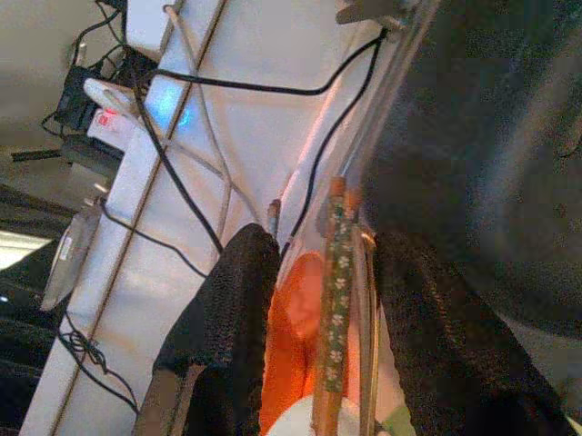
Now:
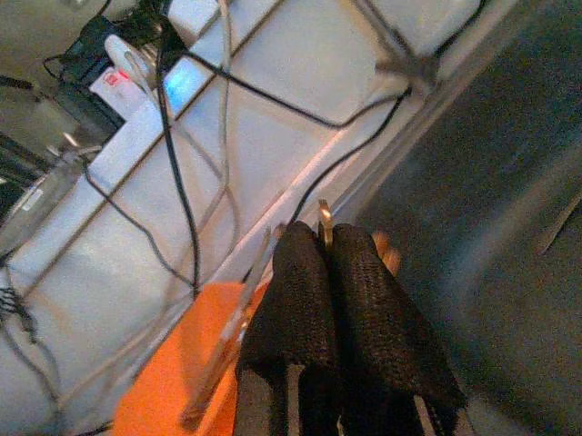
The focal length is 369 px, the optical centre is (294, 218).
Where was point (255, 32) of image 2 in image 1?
[215, 28]
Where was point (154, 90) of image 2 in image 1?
[138, 117]
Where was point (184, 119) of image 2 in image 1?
[176, 134]
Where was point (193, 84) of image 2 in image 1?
[173, 99]
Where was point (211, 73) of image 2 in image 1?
[184, 82]
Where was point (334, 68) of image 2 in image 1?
[301, 35]
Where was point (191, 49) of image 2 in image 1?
[159, 66]
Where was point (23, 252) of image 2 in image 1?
[76, 295]
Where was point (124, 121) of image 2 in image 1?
[123, 153]
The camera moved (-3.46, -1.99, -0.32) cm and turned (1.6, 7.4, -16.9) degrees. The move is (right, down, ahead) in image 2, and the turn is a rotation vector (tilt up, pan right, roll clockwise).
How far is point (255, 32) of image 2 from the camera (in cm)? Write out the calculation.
Match in image 1: (215, 28)
Lens distortion: small
With the camera's turn undone = (215, 28) rotated by (-1.6, -7.4, 16.9) degrees = (225, 14)
Shift in x = 225 - 255 = -30 px
Pixels from centre = 225 - 294 = -69 px
Depth = (focal length * move right - pixels from centre * move ahead) / shift = (369 * (-3.46) - (-69) * (-0.32)) / (-30) = (-1276.74 - 22.08) / (-30) = -1298.82 / (-30) = 43.3 cm
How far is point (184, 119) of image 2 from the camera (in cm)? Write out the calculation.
Match in image 1: (176, 134)
Lens distortion: small
With the camera's turn undone = (176, 134) rotated by (-1.6, -7.4, 16.9) degrees = (153, 102)
Shift in x = 153 - 184 = -31 px
Pixels from centre = 153 - 294 = -141 px
Depth = (focal length * move right - pixels from centre * move ahead) / shift = (369 * (-3.46) - (-141) * (-0.32)) / (-31) = (-1276.74 - 45.12) / (-31) = -1321.86 / (-31) = 42.6 cm
